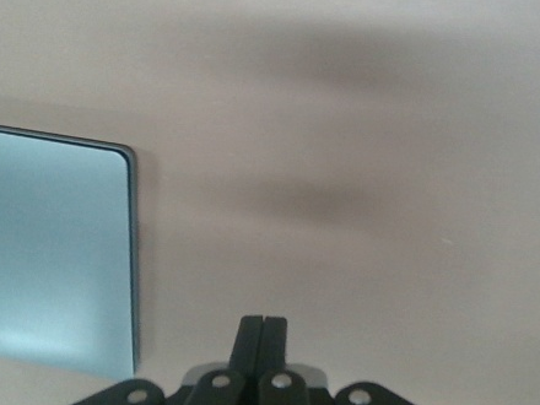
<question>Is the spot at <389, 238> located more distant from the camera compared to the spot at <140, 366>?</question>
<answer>No.</answer>
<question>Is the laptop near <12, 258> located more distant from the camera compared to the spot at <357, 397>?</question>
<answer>Yes.</answer>
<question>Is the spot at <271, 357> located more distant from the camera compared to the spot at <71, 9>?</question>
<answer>No.</answer>
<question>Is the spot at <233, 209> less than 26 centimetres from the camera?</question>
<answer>No.</answer>
